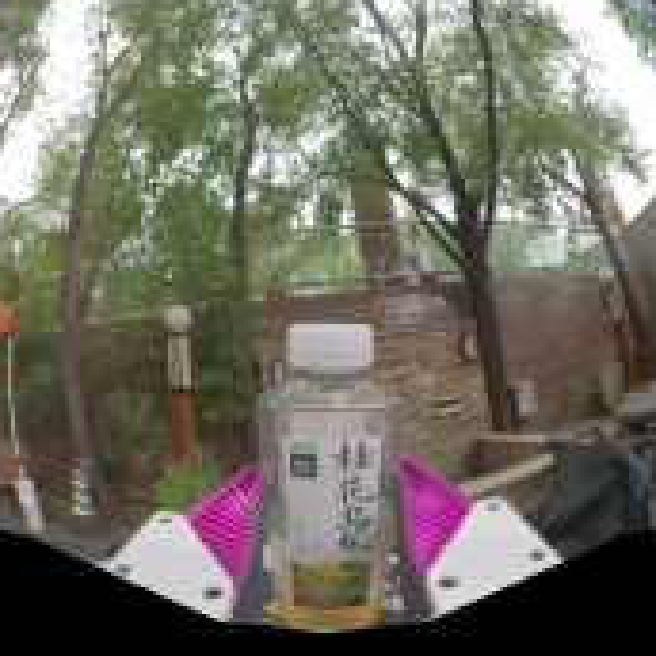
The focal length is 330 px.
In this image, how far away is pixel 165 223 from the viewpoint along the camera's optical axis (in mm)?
3172

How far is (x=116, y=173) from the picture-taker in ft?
9.72

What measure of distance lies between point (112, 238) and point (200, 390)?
6.621 feet

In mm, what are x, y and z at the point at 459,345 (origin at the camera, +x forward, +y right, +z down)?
(3637, 1517, 196)

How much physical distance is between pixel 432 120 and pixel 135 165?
142.62 inches

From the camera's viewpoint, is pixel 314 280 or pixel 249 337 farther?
pixel 314 280

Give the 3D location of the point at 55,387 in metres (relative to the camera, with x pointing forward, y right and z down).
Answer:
(2.431, -2.727, 0.587)

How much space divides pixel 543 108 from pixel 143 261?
5828 mm

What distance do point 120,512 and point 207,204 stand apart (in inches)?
136.25

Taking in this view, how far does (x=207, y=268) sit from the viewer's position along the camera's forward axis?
3106 mm

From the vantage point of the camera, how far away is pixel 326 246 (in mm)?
3750

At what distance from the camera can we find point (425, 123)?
11.294 ft

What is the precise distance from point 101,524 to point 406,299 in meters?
3.99

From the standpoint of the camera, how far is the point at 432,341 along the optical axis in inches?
142.90

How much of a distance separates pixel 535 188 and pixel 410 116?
2.03 metres

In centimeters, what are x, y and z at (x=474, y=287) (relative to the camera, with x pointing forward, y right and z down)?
(373.5, 177.2, -48.5)

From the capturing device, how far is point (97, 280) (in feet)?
9.57

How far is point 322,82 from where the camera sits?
333.5cm

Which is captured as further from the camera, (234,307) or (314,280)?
(314,280)

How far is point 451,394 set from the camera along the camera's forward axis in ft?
11.44
